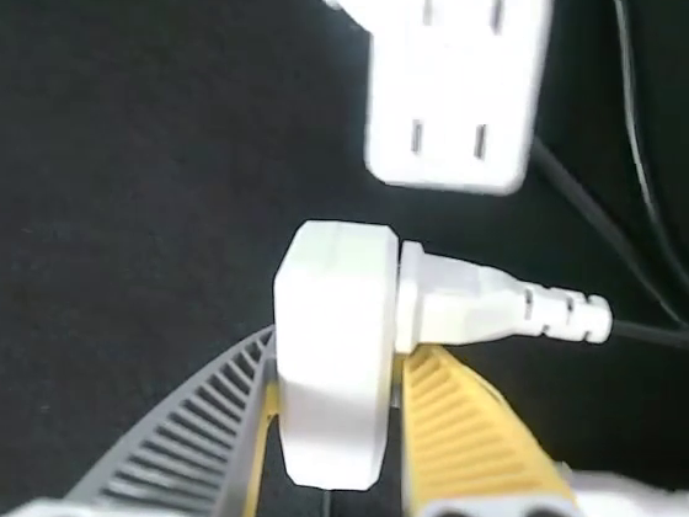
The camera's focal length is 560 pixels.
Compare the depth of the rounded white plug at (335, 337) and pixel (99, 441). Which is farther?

Pixel (99, 441).

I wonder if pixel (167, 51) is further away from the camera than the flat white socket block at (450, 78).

Yes.

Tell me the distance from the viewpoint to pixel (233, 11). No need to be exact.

Roughly 13 centimetres.

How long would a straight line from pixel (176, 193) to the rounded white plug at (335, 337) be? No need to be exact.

Roughly 7 centimetres.

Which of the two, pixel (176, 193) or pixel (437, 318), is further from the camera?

Pixel (176, 193).

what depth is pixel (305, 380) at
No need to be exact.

Roughly 10 centimetres.

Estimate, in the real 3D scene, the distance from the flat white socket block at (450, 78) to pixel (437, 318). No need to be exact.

Roughly 4 centimetres.

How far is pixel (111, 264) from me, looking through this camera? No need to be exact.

Roughly 15 centimetres.

